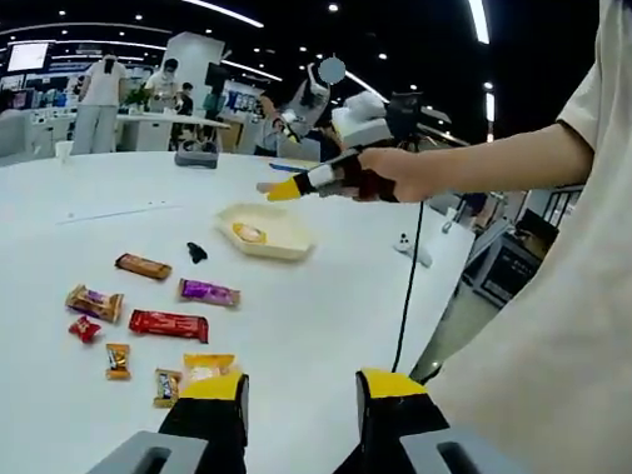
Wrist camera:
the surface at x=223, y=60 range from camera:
472.6 centimeters
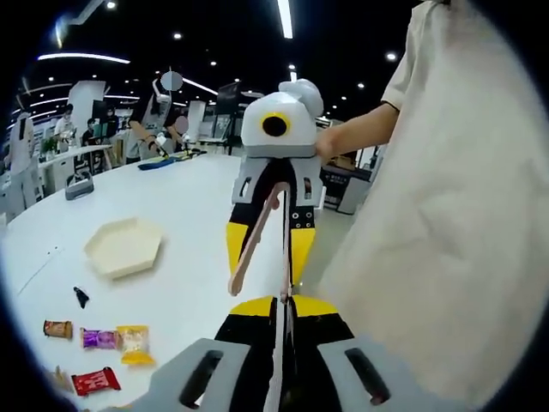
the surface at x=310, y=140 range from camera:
16.7 centimeters
